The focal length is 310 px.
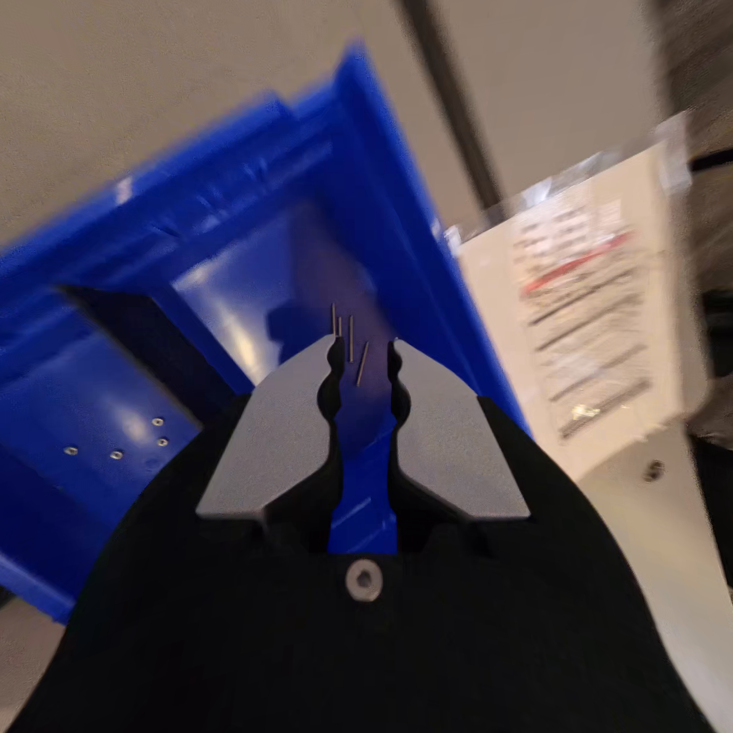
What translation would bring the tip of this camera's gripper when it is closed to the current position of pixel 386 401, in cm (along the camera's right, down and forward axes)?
(1.7, 4.0, 11.6)

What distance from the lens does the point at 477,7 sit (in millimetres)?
203

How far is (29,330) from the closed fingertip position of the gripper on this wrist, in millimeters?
158

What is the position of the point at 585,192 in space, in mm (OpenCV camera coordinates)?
(183, -145, 257)

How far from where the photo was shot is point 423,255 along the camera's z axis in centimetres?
14.7

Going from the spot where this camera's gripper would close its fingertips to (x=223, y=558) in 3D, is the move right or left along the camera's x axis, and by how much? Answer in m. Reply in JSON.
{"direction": "left", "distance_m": 0.025}

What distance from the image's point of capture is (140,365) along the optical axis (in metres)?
0.138

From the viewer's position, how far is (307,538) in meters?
0.199

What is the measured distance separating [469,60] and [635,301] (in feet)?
0.846

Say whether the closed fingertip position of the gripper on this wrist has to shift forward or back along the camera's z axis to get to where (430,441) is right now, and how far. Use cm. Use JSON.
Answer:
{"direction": "back", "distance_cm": 6.5}

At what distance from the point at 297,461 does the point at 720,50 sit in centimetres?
189.5

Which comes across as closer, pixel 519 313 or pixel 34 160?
pixel 34 160

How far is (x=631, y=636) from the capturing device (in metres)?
0.047

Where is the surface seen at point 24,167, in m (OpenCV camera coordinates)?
(-0.188, -0.110, 0.169)

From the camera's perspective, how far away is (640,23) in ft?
0.761

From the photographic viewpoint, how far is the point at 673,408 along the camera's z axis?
1.159 feet

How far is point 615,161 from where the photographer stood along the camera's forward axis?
257mm

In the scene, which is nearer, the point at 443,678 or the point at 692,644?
the point at 443,678

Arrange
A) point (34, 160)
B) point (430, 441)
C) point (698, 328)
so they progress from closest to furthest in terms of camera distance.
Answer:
point (430, 441) < point (34, 160) < point (698, 328)

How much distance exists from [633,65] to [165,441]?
1.493ft

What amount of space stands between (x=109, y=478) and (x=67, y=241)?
18.3 cm

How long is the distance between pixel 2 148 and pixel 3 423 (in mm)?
159

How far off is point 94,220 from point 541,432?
35.7 cm

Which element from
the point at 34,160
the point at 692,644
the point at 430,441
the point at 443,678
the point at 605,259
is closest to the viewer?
the point at 443,678

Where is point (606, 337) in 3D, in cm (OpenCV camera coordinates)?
(23.6, -2.9, 30.3)

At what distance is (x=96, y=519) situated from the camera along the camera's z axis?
21.9cm

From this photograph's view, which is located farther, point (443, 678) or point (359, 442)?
point (359, 442)
